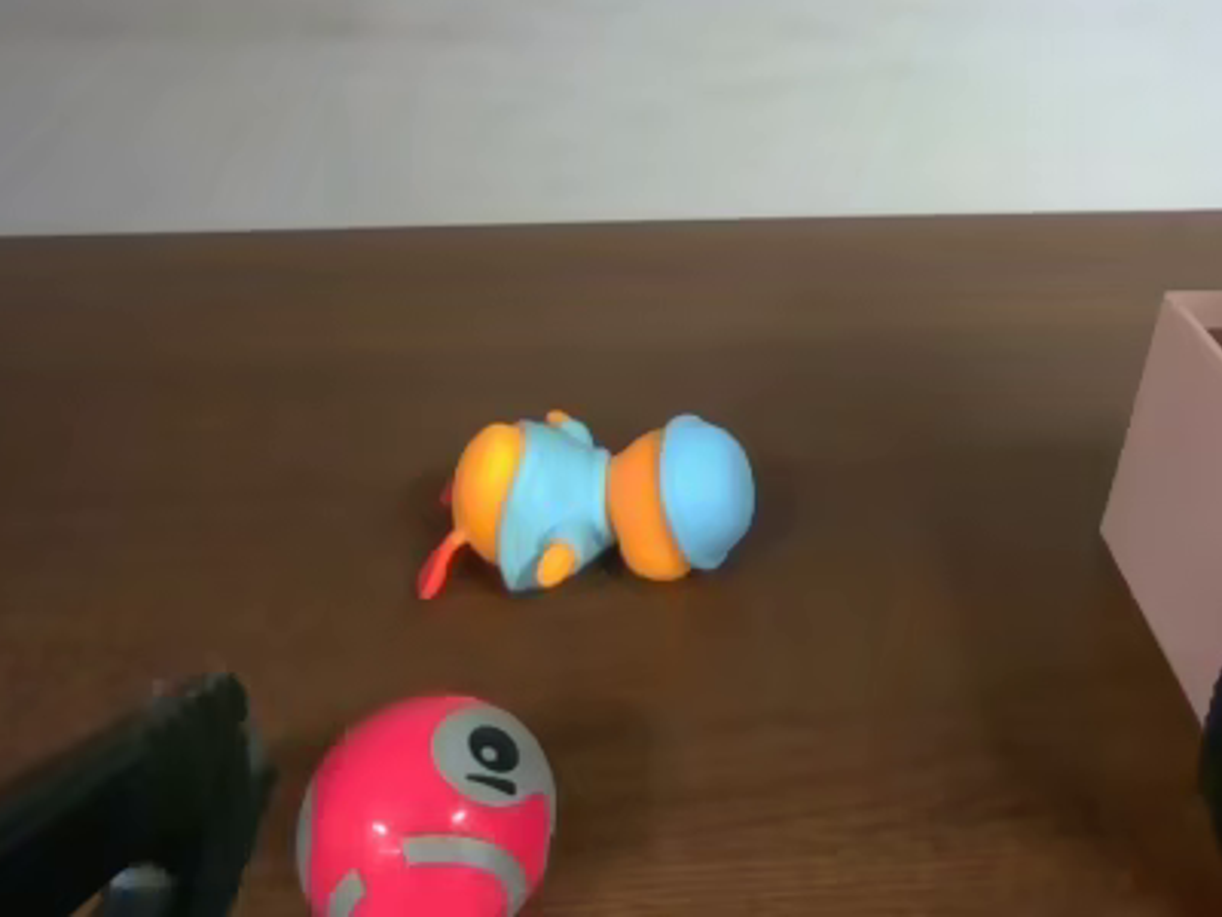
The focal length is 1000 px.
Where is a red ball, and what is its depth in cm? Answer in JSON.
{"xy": [429, 796], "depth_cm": 21.4}
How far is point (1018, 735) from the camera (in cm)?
29.8
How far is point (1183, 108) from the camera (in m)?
0.625
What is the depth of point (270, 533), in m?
0.370
